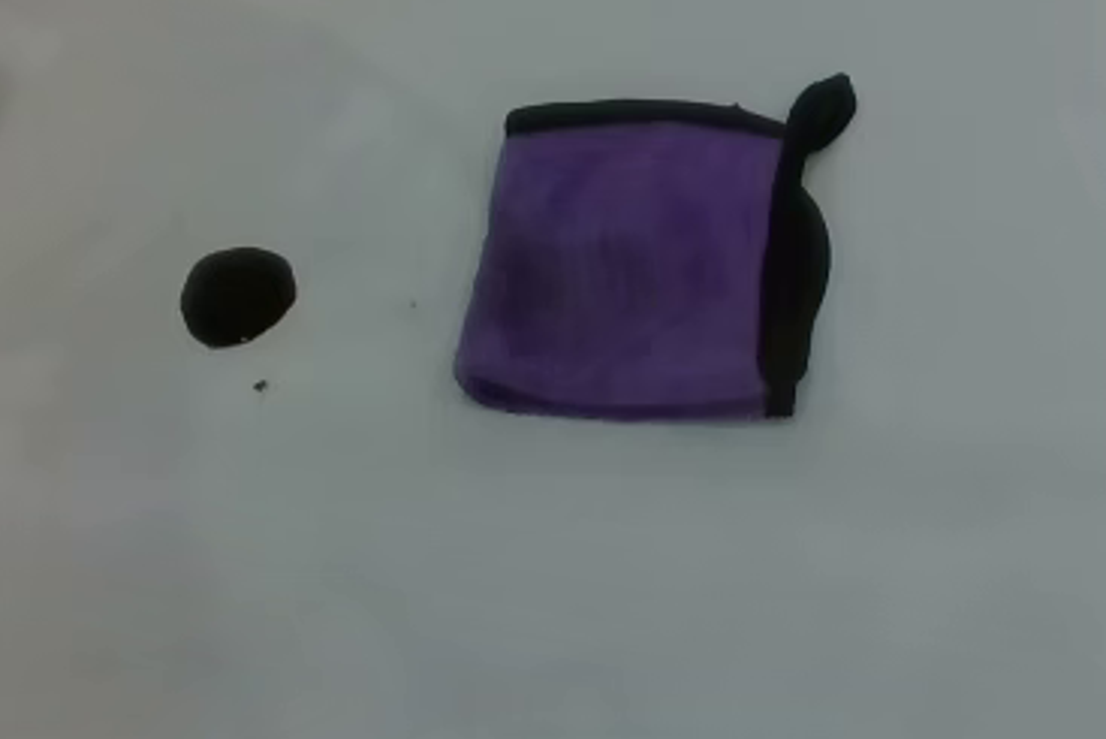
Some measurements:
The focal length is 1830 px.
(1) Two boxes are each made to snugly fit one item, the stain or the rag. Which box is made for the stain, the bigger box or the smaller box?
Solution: The smaller box
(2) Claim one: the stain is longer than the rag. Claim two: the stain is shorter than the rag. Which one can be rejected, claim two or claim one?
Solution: Claim one
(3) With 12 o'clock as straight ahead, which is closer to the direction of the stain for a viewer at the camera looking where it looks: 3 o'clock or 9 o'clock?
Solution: 9 o'clock
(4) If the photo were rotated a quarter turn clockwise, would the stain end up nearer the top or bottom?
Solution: Top
